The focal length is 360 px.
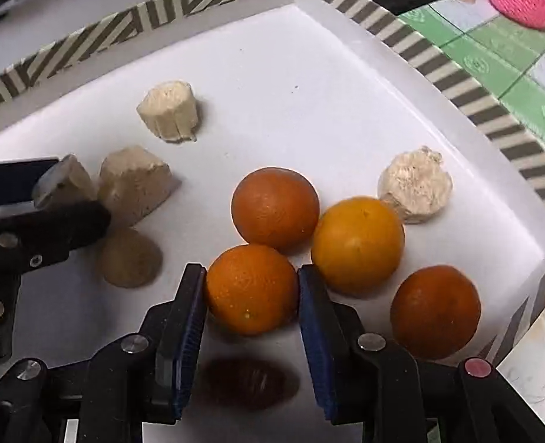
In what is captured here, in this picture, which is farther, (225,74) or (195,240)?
(225,74)

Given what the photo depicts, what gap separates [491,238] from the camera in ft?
0.46

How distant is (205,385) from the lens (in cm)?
11.6

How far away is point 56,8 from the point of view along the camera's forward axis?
189.5 cm

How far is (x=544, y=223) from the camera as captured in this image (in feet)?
0.43

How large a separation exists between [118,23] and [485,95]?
0.614 ft

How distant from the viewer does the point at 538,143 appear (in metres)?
0.12

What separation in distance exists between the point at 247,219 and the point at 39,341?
0.10 m

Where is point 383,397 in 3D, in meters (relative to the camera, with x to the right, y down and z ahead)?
(0.022, 0.035, 0.064)

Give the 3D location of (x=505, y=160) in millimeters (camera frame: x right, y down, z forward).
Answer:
(106, -24, 138)

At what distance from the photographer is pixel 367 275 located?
0.11 metres

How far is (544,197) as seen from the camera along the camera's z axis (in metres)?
0.13

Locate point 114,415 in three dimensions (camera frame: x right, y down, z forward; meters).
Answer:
(-0.029, 0.038, 0.057)

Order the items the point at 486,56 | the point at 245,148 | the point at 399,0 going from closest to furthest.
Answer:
the point at 245,148 → the point at 486,56 → the point at 399,0

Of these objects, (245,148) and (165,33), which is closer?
(245,148)

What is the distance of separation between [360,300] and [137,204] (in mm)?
94

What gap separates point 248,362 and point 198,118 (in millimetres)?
116

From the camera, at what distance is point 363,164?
158mm

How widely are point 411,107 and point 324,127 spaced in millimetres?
49

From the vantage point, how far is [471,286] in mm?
108

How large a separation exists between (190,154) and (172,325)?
0.09 m

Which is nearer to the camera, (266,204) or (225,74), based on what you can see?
(266,204)

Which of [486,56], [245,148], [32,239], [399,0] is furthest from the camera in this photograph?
[399,0]
